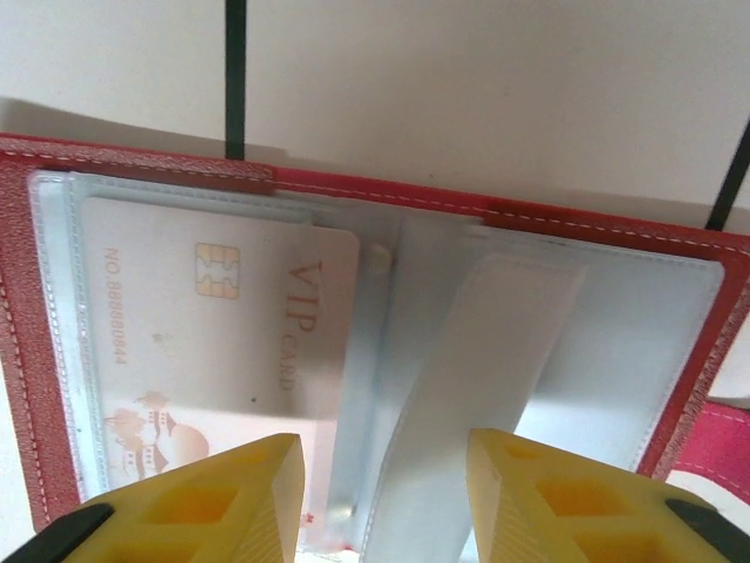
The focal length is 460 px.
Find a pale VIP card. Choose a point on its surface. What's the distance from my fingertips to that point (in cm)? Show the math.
Where the fingertips would meet: at (384, 457), depth ≈ 9.3 cm
Pale VIP card: at (219, 313), depth ≈ 9.6 cm
Forward = object depth − fingertip depth = 9.6 − 9.3 = 0.3 cm
Right of the fingertips ≈ -3.4 cm
Down from the fingertips ≈ -2.9 cm
Total distance = √(forward² + right² + down²) = √(0.3² + (-3.4)² + (-2.9)²) = 4.5 cm
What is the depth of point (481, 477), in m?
0.08
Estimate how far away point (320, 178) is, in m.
0.09
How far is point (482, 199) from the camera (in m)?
0.09
